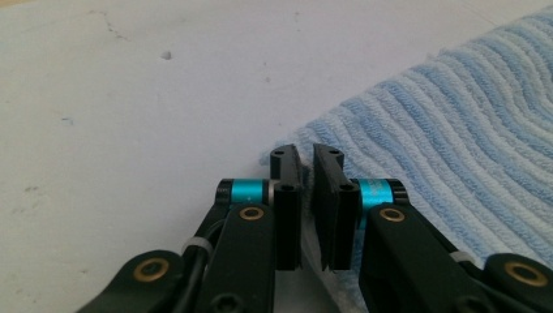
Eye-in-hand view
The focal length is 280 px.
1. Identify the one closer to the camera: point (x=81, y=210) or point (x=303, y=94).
point (x=81, y=210)
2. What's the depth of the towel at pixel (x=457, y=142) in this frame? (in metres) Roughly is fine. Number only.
0.11
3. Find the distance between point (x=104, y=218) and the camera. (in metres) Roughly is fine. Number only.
0.11
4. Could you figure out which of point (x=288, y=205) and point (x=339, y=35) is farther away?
point (x=339, y=35)
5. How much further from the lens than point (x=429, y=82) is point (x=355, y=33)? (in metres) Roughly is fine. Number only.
0.06
